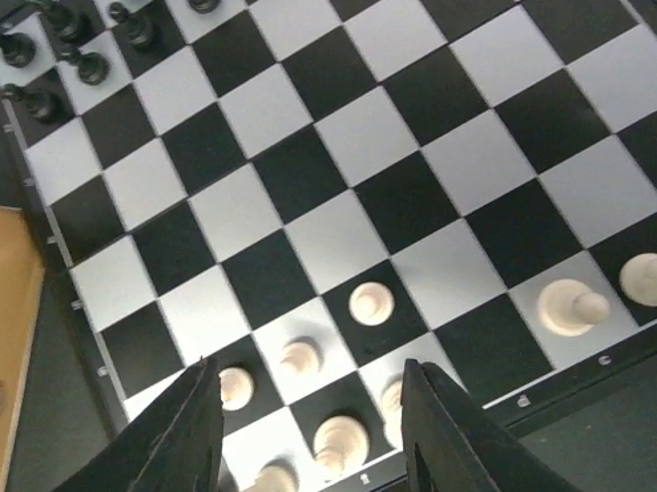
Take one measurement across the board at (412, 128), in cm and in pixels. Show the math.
True span ≈ 26.5 cm
Edge pixels: (73, 296), (656, 9)
Span in pixels = √((656 − 73)² + (296 − 9)²) = 650 px
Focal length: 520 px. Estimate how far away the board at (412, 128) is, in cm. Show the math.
Depth = focal length × true span / span in pixels = 520 × 26.5 / 650 = 21.2 cm
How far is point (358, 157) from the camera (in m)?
0.21
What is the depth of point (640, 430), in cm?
18.8
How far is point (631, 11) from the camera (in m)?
0.20
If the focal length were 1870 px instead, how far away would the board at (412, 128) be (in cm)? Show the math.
Depth = focal length × true span / span in pixels = 1870 × 26.5 / 650 = 76.2 cm
